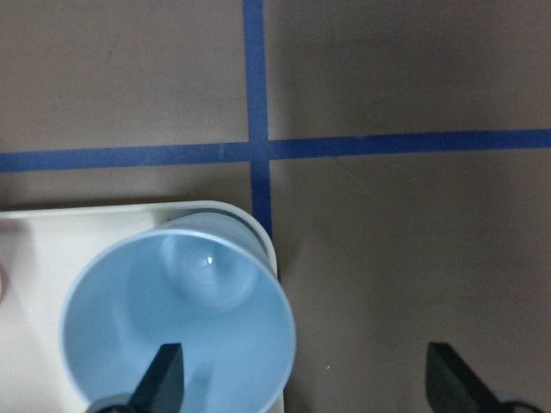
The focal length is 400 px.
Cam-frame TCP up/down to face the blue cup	Up.
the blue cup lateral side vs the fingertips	Left.
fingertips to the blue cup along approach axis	50 mm.
